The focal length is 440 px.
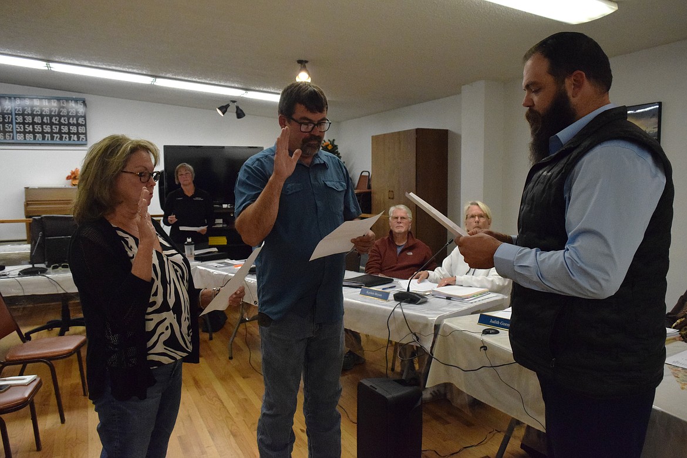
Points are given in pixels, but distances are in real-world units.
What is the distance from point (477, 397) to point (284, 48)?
12.1ft

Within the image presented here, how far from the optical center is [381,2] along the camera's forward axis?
323 centimetres

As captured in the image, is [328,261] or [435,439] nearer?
[328,261]

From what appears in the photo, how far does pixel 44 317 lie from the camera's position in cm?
506

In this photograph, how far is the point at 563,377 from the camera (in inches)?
42.2

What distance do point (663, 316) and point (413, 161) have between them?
5084 mm

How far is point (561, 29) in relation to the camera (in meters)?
3.61

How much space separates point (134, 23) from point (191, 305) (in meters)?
3.34

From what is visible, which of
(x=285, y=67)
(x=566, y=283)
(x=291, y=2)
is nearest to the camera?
(x=566, y=283)

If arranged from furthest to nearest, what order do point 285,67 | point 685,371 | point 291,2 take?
1. point 285,67
2. point 291,2
3. point 685,371

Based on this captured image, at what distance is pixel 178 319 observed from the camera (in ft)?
4.81

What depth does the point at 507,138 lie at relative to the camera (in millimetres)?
5418

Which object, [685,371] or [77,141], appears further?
[77,141]

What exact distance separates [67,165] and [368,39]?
19.7 feet

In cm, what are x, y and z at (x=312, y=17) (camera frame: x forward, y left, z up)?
(358, 25, 171)

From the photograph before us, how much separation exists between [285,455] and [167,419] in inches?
17.6

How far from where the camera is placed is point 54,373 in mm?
2605

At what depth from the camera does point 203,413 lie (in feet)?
9.08

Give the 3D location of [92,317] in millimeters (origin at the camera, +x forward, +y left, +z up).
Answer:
(1289, 732, -258)

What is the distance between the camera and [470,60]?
453 cm

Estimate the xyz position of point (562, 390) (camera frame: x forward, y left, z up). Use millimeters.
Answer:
(1106, -549, -404)

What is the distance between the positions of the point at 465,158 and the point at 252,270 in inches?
133

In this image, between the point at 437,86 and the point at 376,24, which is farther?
the point at 437,86
